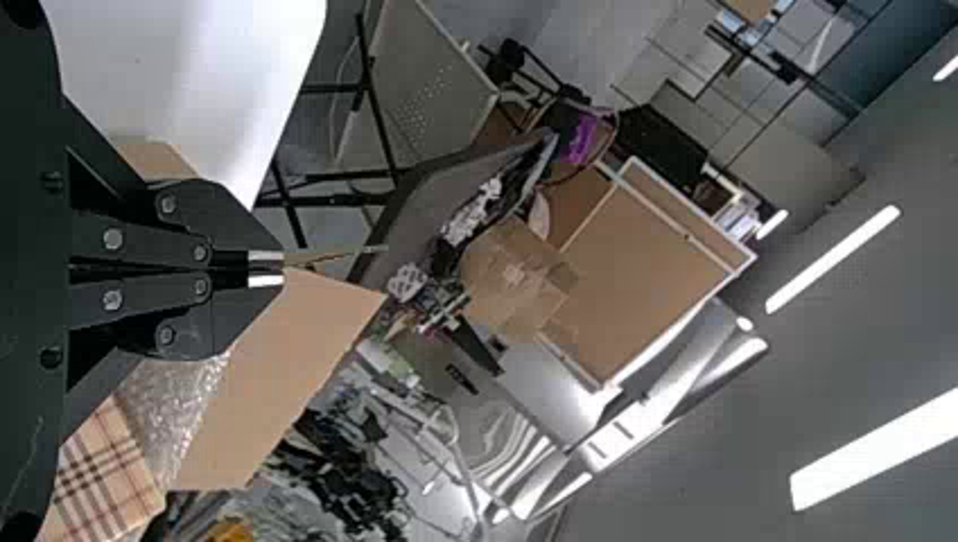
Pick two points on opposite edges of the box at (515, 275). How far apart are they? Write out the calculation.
Real size ~ 32.9 cm
Endpoints: (476, 321), (544, 242)
Size in the image = sqrt((544 - 476)**2 + (321 - 242)**2) = 104 px
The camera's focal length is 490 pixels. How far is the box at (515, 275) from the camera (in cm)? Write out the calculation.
Depth = focal length * real size / size in the image = 490 * 32.9 / 104 = 155.0 cm
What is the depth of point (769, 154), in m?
6.11
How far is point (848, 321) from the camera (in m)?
3.28
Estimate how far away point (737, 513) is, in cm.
285.0
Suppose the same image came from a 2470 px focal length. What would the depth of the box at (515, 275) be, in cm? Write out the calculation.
Depth = focal length * real size / size in the image = 2470 * 32.9 / 104 = 781.4 cm
